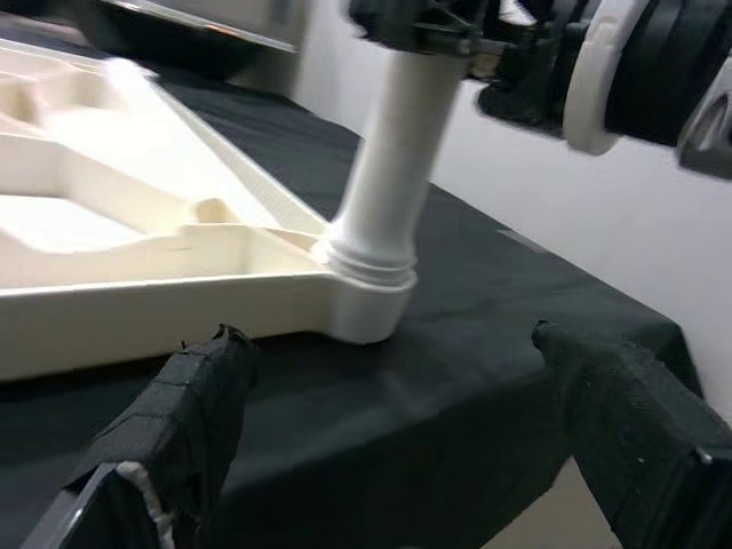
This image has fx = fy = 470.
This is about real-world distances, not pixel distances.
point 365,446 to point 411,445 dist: 32 mm.
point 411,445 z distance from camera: 226 mm.
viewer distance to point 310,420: 202 mm.
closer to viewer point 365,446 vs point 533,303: Point 365,446.
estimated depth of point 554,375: 98 mm.
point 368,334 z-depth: 254 mm.
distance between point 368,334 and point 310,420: 65 mm.
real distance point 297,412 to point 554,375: 132 mm.
